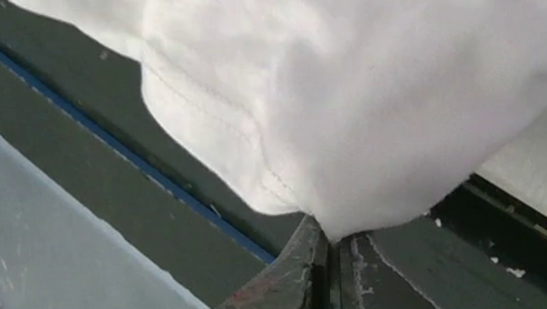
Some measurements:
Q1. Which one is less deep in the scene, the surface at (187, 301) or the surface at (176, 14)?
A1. the surface at (176, 14)

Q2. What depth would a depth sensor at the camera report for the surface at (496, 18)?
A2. 11.8 centimetres

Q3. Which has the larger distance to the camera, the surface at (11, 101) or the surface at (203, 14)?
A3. the surface at (11, 101)

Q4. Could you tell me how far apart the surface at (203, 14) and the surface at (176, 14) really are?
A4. 0.9 centimetres

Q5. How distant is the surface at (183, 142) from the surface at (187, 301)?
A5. 12.4 centimetres

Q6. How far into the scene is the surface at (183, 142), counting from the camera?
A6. 17.8 centimetres

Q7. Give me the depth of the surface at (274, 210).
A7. 16.2 centimetres

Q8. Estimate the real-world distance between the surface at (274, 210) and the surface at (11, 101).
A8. 18.8 centimetres

